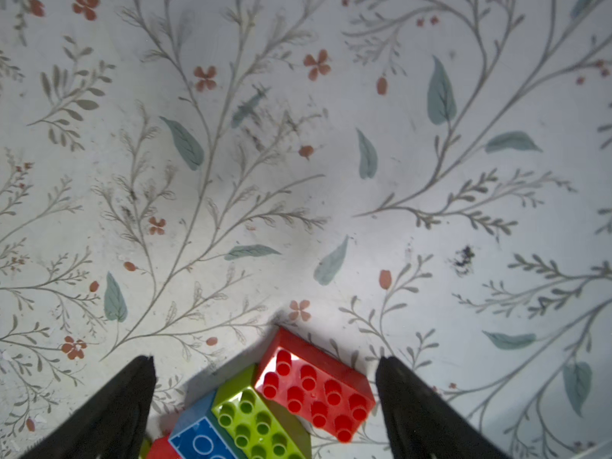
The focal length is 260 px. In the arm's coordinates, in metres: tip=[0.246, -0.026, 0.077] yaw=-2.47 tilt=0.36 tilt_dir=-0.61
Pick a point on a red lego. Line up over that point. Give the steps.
Red lego: at (313, 393)
Spot straight below the gripper: (282, 297)
Gap right in the image ≈ 0.020 m
Gap up in the image ≈ -0.048 m
Image right, in the arm's axes = (cos(yaw), sin(yaw)) = (cos(-2.47), sin(-2.47)) = (-0.783, -0.622)
Image up, in the arm's axes = (-sin(yaw), cos(yaw)) = (0.622, -0.783)
Move = gap right × image right + gap up × image up = 0.020 × (-0.783, -0.622) + (-0.048) × (0.622, -0.783) = (-0.046, 0.025) m
Goal = tip + move = (0.246, -0.026) + (-0.046, 0.025) = (0.200, -0.001) m
Distance to move = √((-0.046)² + 0.025²) = 0.052 m
Already lined up (within 0.02 m)? 0.052 ≥ 0.02, so no
